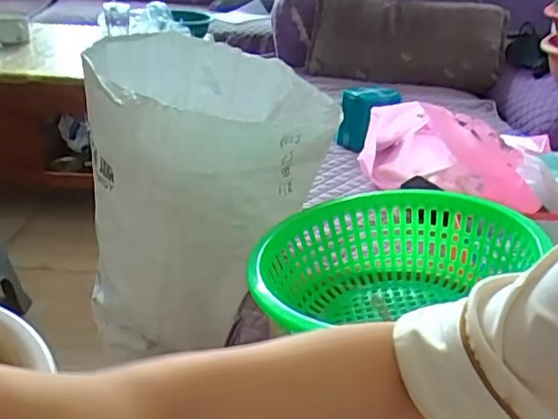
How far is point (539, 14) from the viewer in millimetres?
1698

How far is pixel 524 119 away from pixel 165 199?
3.556ft

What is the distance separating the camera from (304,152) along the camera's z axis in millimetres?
851

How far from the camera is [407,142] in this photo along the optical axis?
126.6 centimetres

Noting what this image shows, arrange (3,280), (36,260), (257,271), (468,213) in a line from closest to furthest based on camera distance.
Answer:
(257,271) < (468,213) < (3,280) < (36,260)

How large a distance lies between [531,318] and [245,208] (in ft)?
1.871

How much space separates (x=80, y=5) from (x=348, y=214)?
89.61 inches

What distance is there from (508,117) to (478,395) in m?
1.369

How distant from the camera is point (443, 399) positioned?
1.057 feet

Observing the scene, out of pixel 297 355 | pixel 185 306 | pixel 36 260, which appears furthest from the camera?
pixel 36 260

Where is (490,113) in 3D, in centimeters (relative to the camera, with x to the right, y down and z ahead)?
(57.9, -26.4, 155.4)

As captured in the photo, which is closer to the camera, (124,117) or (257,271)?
(257,271)

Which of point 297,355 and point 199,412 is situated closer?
point 199,412

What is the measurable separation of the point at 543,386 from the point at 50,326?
1412 mm

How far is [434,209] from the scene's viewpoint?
734mm

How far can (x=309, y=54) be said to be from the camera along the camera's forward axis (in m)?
1.687

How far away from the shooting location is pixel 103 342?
1.133m

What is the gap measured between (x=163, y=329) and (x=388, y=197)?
47.9 centimetres

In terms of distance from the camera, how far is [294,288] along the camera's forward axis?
71.5 cm

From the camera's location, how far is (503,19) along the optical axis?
5.410 feet

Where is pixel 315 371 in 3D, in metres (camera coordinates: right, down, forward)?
(0.021, 0.090, 0.316)

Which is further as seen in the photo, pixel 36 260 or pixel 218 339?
pixel 36 260

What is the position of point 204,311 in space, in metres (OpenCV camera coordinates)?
(-0.128, 0.174, 0.974)
